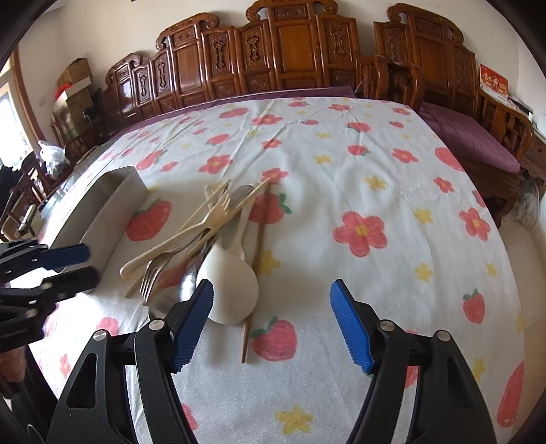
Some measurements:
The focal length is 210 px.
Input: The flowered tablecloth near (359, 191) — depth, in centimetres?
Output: 23.0 cm
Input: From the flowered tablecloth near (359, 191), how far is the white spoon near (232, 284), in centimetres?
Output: 17.6 cm
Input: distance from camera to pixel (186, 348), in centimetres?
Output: 6.9 cm
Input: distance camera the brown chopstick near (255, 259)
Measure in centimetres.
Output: 19.4 cm
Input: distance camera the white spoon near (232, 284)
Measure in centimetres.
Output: 15.6 cm
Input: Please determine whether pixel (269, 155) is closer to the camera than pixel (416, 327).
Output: nope
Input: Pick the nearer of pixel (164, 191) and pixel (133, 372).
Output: pixel (133, 372)
